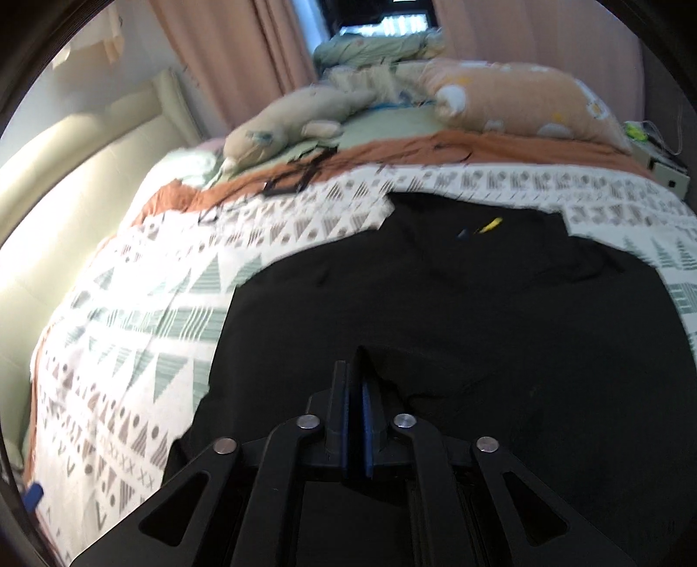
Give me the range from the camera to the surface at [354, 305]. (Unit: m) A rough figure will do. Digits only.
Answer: 0.25
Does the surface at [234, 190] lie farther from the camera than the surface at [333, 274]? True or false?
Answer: True.
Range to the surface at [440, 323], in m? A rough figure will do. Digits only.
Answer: 0.22
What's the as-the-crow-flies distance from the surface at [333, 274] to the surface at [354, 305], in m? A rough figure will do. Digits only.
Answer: 0.05
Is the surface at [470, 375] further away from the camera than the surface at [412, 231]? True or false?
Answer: False.
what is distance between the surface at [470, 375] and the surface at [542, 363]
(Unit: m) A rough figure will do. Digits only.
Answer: 0.06
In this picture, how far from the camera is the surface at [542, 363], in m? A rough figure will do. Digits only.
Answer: 0.17
